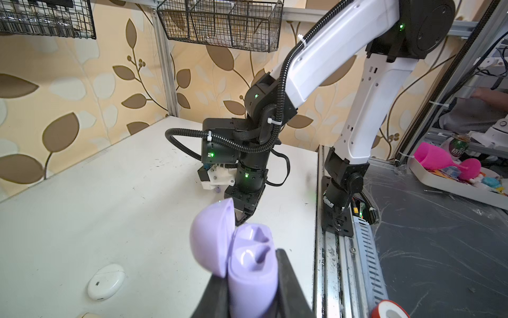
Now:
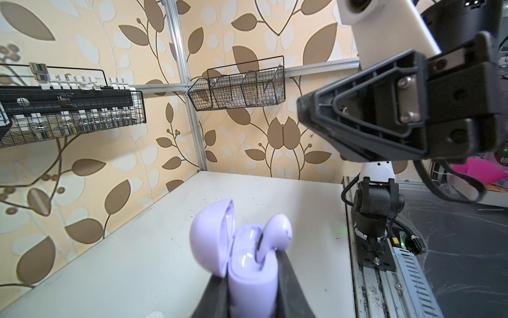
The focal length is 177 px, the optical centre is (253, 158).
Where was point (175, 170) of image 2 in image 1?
[138, 110]
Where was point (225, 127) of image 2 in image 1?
[203, 69]
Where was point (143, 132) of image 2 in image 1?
[94, 52]
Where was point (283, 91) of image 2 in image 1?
[277, 37]
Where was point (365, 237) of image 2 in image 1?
[332, 205]
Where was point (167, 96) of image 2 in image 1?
[127, 9]
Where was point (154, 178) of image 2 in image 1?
[111, 115]
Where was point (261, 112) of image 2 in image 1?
[248, 58]
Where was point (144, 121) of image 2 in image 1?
[92, 36]
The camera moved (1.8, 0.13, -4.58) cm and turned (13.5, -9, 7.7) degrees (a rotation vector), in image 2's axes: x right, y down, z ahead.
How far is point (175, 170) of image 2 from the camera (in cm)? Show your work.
Match in image 1: (138, 110)
Lens distortion: small
Corrected for the turn = (138, 110) rotated by (-13.5, 9, -7.7) degrees = (174, 167)
Shift in y = 167 - 170 = -3 px, too small to triangulate
Depth by eye ≈ 85.5 cm
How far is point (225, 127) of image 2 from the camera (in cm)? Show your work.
Match in image 1: (203, 69)
Lens distortion: small, but non-square pixels can throw off triangulation
Depth by eye ≈ 90.5 cm
